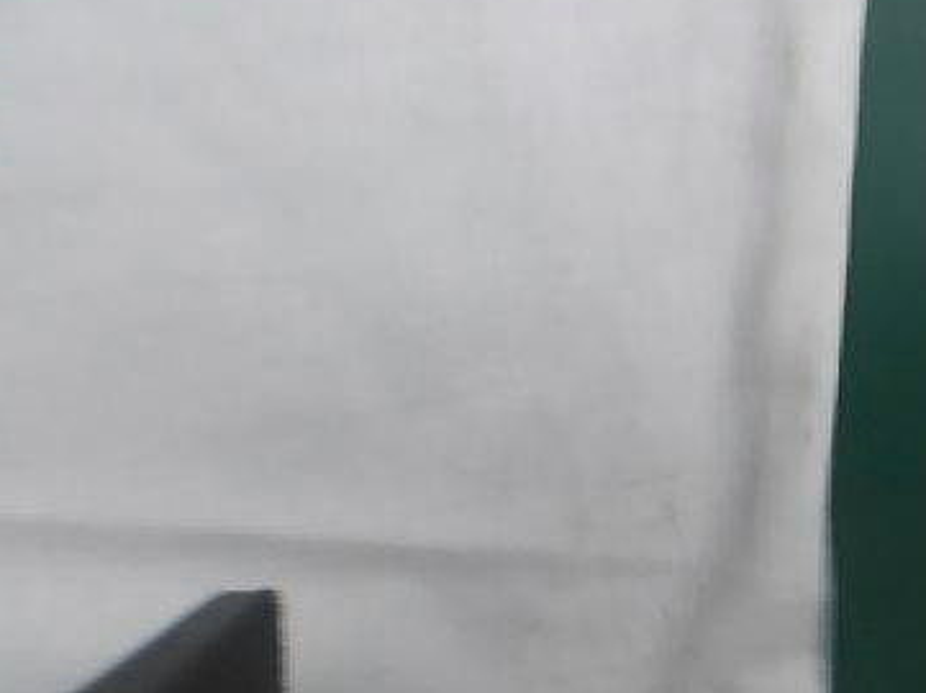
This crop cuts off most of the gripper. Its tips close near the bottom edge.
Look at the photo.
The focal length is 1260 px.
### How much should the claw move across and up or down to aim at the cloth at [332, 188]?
4.4 centimetres to the left, 3.1 centimetres up

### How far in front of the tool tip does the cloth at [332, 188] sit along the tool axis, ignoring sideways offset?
7.5 centimetres

